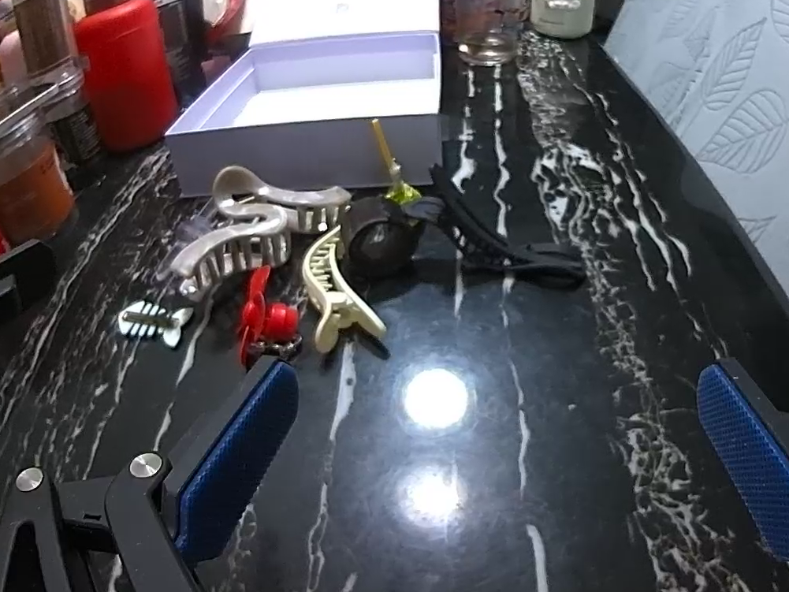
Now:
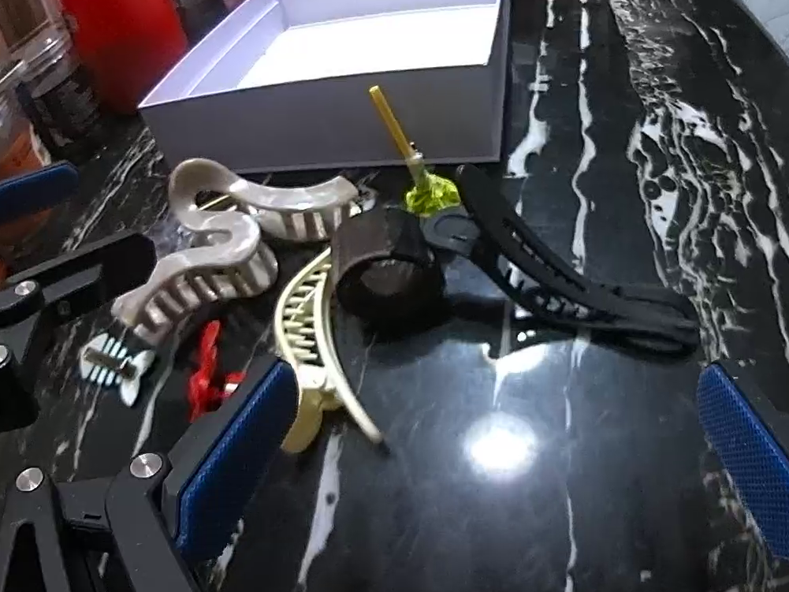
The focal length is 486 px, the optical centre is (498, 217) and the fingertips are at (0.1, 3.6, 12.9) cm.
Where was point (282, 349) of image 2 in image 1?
[313, 285]
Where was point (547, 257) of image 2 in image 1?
[484, 227]
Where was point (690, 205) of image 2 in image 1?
[576, 204]
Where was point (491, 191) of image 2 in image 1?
[449, 181]
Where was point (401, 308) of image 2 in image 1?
[384, 269]
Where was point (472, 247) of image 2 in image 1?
[438, 217]
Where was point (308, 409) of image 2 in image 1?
[331, 323]
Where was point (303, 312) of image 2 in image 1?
[324, 265]
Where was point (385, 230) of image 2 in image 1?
[381, 207]
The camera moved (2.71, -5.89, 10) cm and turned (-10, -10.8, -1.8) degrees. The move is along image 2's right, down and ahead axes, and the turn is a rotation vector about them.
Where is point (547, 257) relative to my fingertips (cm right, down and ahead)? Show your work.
Match in image 1: (484, 227)
Lens distortion: small
With the camera's turn undone = (484, 227) rotated by (10, 10.8, 1.8) degrees = (578, 142)
Shift in y = 142 - 257 = -115 px
Pixels from centre = 142 - 217 = -75 px
Depth = (focal length * move down - pixels from centre * move ahead) / shift = (486 * (-5.89) - (-75) * 10) / (-115) = (-2862.54 - (-750)) / (-115) = -2112.54 / (-115) = 18.4 cm
Right of the camera = (x - centre x) * depth / focal length = (547 - 498) * 18.4 / 486 = 1.9 cm
Down from the camera = (y - centre y) * depth / focal length = (257 - 217) * 18.4 / 486 = 1.5 cm
Offset = (right, down, depth) - fingertips = (1.9, 1.5, 18.4) - (0.1, 3.6, 12.9) = (1.8, -2.1, 5.5) cm
Would closing now pinch that exact spot? no
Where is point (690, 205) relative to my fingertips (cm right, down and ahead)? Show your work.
Match in image 1: (576, 204)
Lens distortion: small
With the camera's turn undone = (576, 204) rotated by (10, 10.8, 1.8) degrees = (679, 119)
Shift in y = 119 - 205 = -86 px
Pixels from centre = 119 - 217 = -98 px
Depth = (focal length * move down - pixels from centre * move ahead) / shift = (486 * (-5.89) - (-98) * 10) / (-86) = (-2862.54 - (-980)) / (-86) = -1882.54 / (-86) = 21.9 cm
Right of the camera ≈ 9.1 cm
Down from the camera ≈ -0.6 cm
Offset = (right, down, depth) - fingertips = (9.1, -0.6, 21.9) - (0.1, 3.6, 12.9) = (9.0, -4.2, 9.0) cm
Would closing now pinch that exact spot? no
